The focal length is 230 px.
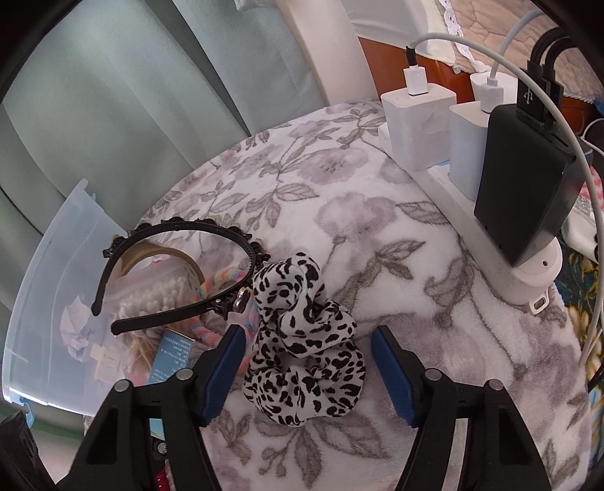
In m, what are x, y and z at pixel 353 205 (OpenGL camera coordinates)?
(0.038, 0.047, -0.174)

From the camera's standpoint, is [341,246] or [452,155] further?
[341,246]

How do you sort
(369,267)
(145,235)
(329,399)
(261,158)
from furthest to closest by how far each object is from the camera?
(261,158) → (145,235) → (369,267) → (329,399)

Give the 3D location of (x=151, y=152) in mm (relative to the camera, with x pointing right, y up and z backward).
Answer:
(-259, 192, -293)

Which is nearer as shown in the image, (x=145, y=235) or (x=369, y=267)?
(x=369, y=267)

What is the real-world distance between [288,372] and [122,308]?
0.307 ft

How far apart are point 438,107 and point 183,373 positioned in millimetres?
179

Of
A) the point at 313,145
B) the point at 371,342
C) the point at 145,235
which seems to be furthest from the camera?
the point at 313,145

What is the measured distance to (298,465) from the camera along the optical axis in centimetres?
9.5

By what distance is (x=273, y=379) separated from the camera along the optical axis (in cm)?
10.5

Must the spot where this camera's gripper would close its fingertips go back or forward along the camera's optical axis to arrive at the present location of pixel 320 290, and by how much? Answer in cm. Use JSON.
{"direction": "back", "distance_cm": 3.5}

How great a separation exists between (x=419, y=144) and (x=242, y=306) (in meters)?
0.14

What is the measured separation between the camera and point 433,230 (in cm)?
13.5

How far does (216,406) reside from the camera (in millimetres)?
70

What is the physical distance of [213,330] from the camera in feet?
0.55

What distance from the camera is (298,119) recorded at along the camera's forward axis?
1.008ft

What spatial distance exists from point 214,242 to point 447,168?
0.22m

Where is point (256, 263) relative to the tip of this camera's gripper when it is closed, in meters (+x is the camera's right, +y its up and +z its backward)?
(-0.037, 0.039, -0.040)

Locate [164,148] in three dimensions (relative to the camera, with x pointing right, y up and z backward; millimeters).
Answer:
(-235, 196, -300)

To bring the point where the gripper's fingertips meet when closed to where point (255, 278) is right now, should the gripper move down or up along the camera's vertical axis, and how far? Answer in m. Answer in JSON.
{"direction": "up", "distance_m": 0.031}

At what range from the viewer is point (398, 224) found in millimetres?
148

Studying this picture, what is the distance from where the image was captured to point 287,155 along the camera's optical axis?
259 millimetres

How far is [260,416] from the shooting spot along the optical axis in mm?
119

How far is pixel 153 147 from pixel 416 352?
434mm

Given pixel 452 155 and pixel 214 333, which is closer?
pixel 452 155

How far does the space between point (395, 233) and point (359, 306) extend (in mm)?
55

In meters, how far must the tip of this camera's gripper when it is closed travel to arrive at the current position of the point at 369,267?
0.05
